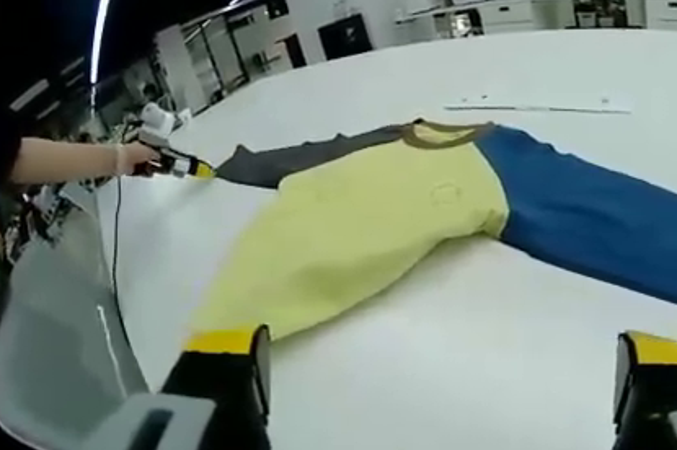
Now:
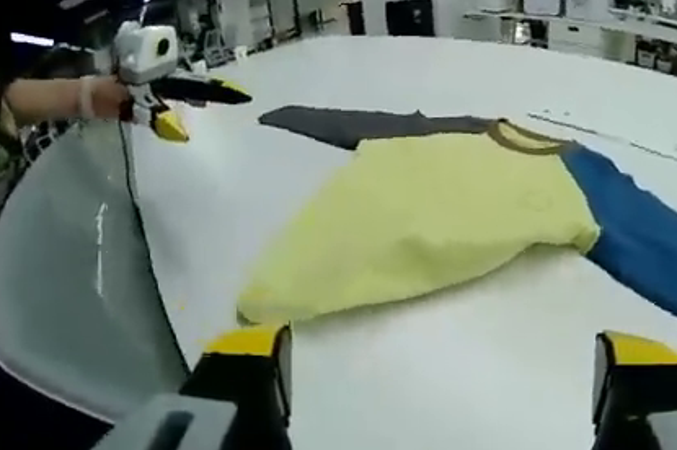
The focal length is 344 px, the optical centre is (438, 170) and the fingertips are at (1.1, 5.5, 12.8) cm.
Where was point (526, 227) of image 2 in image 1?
[434, 225]
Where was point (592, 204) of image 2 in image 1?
[506, 184]
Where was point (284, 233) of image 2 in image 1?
[217, 282]
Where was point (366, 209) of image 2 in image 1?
[284, 243]
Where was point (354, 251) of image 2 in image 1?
[274, 287]
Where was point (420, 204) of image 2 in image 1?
[335, 227]
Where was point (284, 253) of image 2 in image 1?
[217, 300]
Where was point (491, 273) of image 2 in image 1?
[399, 280]
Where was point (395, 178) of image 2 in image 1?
[313, 206]
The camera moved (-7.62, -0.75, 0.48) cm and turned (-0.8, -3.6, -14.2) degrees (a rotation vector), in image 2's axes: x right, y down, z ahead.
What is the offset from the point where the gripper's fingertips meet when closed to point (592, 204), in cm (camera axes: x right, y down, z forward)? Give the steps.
In image 1: (506, 184)
Lens distortion: too large to triangulate
Estimated depth: about 33.1 cm
Right of the camera: about 16.0 cm
Down from the camera: about 3.5 cm
From the fingertips = (right, down, depth) - fingertips = (16.0, 3.5, 33.1) - (1.1, 5.5, 12.8) = (14.9, -2.0, 20.3) cm
Between the fingers? no
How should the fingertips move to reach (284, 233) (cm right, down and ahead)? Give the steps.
In image 1: (217, 282)
Lens distortion: too large to triangulate
Estimated depth: about 28.3 cm
Right of the camera: about -13.8 cm
Down from the camera: about 5.7 cm
From the fingertips = (right, down, depth) - fingertips = (-13.8, 5.7, 28.3) - (1.1, 5.5, 12.8) = (-14.9, 0.2, 15.5) cm
Between the fingers? no
